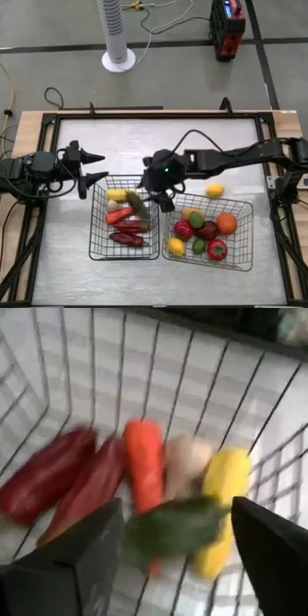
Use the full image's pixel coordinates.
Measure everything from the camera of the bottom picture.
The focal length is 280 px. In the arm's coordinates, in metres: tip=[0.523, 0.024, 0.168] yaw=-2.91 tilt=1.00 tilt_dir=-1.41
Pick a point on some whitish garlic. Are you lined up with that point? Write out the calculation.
Whitish garlic: pixel (185, 457)
Spot straight below the gripper: (139, 596)
Gap right in the picture: about 0.037 m
Gap up in the picture: about 0.109 m
Picture right, in the arm's axes = (cos(yaw), sin(yaw)) = (cos(-2.91), sin(-2.91)) = (-0.973, -0.230)
Picture up, in the arm's axes = (-sin(yaw), cos(yaw)) = (0.230, -0.973)
Move = gap right * picture right + gap up * picture up = 0.037 * (-0.973, -0.230) + 0.109 * (0.230, -0.973) = (-0.011, -0.115) m
Target = tip + move = (0.523, 0.024) + (-0.011, -0.115) = (0.512, -0.091) m
Length of the move = sqrt((-0.011)^2 + (-0.115)^2) = 0.116 m
Lined up (within 0.02 m)? 0.116 >= 0.02, so no
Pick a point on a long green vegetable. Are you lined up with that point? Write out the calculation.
Long green vegetable: pixel (169, 528)
Spot straight below the gripper: (139, 596)
Gap right in the picture: about 0.013 m
Gap up in the picture: about 0.025 m
Picture right, in the arm's axes = (cos(yaw), sin(yaw)) = (cos(-2.91), sin(-2.91)) = (-0.973, -0.230)
Picture up, in the arm's axes = (-sin(yaw), cos(yaw)) = (0.230, -0.973)
Move = gap right * picture right + gap up * picture up = 0.013 * (-0.973, -0.230) + 0.025 * (0.230, -0.973) = (-0.007, -0.027) m
Target = tip + move = (0.523, 0.024) + (-0.007, -0.027) = (0.516, -0.003) m
Length of the move = sqrt((-0.007)^2 + (-0.027)^2) = 0.028 m
Lined up (within 0.02 m)? 0.028 >= 0.02, so no
